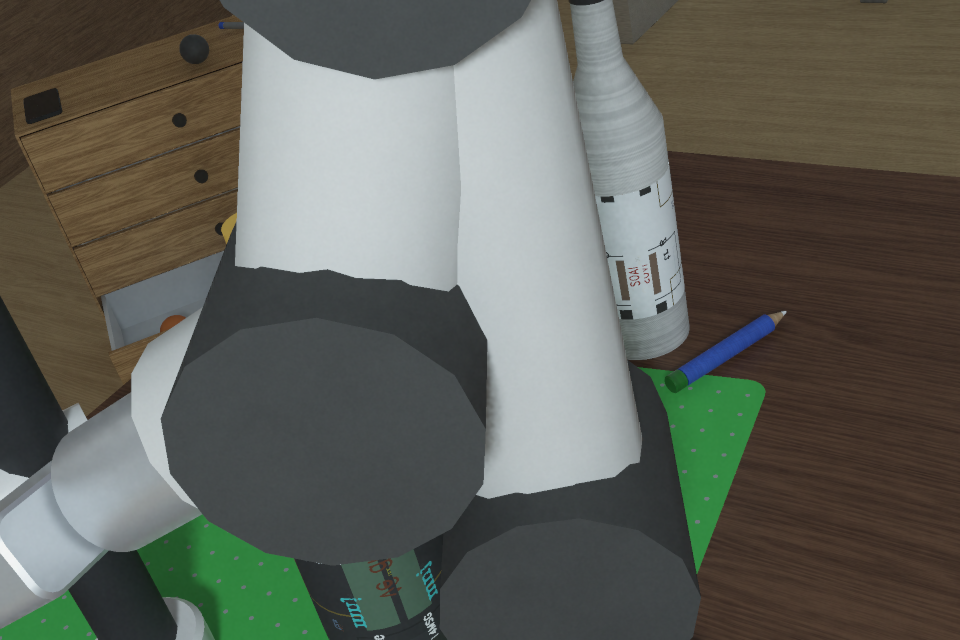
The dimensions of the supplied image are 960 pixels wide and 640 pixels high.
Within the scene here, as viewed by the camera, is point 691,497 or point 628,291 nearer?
point 691,497

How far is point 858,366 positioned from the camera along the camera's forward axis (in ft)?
2.77

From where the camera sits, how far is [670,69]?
10.630ft

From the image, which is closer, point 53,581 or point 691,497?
point 53,581

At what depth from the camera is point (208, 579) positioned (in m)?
0.80

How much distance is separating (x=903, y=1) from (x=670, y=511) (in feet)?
10.52

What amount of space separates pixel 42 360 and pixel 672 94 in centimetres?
175.1

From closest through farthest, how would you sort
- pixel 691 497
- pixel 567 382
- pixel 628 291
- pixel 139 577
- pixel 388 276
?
1. pixel 388 276
2. pixel 567 382
3. pixel 139 577
4. pixel 691 497
5. pixel 628 291

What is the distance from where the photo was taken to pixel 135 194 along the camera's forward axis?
2248 mm

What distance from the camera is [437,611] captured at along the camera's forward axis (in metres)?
0.66

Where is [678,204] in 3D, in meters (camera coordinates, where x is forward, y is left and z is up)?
(1.084, -0.188, 0.109)

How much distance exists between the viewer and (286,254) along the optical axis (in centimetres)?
36.3

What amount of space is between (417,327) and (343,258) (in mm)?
32

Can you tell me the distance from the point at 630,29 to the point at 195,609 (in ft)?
9.65

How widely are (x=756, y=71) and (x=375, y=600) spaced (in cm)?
273.8

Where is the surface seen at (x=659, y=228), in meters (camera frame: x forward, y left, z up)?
(0.844, -0.132, 0.067)

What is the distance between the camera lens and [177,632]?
0.72 meters

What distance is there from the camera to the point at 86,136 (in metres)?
2.16

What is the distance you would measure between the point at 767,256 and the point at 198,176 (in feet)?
4.96

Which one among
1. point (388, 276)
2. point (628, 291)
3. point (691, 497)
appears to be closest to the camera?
point (388, 276)

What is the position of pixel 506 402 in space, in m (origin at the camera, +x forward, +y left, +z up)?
(0.418, -0.010, -0.030)

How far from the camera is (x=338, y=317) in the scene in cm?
34.2
